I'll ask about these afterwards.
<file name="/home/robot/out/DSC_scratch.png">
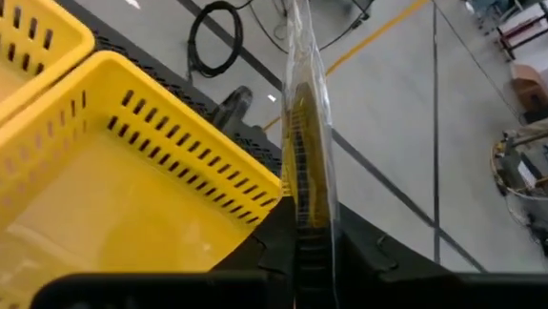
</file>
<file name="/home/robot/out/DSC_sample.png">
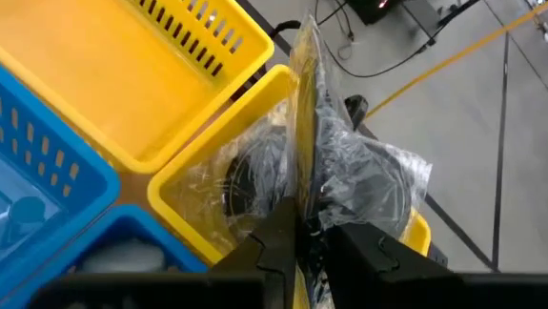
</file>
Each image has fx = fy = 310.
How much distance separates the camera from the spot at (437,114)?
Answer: Roughly 214 cm.
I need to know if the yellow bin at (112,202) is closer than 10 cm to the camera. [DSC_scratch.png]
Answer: no
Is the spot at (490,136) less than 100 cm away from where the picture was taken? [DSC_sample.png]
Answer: no
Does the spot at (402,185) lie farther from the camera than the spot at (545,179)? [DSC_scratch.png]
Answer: no
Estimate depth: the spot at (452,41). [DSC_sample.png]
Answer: Estimated at 271 cm.
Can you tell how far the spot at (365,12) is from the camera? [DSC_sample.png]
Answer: The camera is 200 cm from the spot at (365,12).
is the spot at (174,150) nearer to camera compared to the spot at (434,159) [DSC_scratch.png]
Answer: yes
